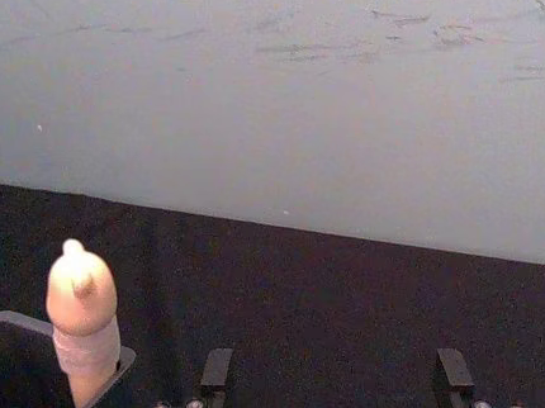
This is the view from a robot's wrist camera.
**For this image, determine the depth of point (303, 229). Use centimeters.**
approximately 46 cm

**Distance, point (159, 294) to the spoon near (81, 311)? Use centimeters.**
approximately 25 cm

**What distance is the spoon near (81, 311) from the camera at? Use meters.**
approximately 0.14 m

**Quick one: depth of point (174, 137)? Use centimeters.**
approximately 48 cm

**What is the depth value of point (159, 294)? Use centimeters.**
approximately 39 cm

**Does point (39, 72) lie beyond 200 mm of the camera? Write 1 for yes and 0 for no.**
1

